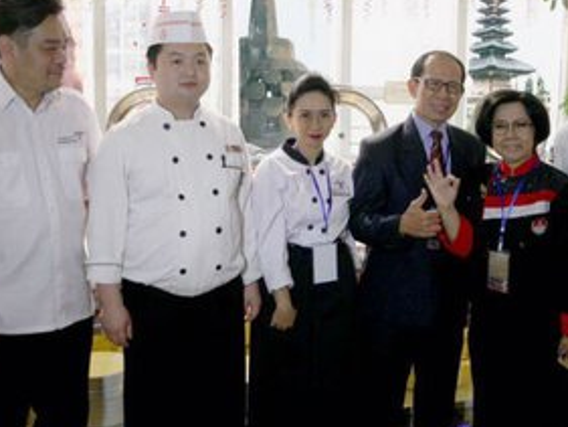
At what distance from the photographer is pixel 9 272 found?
2444 millimetres

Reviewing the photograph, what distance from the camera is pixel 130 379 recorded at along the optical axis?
8.81 feet

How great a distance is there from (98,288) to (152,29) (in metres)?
0.80

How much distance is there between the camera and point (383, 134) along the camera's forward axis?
2.93 meters

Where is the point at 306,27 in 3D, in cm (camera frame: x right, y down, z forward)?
(14, -116, 528)

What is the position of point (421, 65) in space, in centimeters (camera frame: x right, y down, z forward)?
(47, -50, 286)

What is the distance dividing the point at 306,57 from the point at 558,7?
5.89 ft

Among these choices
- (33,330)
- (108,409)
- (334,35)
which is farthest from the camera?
(334,35)

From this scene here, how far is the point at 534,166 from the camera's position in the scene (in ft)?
8.83

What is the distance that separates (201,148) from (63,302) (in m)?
0.61

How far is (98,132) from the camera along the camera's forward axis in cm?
269

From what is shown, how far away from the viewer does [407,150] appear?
2883 mm

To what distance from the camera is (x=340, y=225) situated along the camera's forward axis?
2.94 meters

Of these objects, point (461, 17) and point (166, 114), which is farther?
point (461, 17)

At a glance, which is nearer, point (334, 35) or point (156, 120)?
point (156, 120)

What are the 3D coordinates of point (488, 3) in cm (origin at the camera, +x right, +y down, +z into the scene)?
(127, -131, 519)

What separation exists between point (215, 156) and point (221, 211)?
173 millimetres

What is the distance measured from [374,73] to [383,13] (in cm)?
39

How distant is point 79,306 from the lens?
101 inches

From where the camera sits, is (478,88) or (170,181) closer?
(170,181)

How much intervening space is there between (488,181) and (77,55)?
2938 mm

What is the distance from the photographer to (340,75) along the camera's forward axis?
5363 mm

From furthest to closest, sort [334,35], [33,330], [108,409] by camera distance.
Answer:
[334,35] → [108,409] → [33,330]
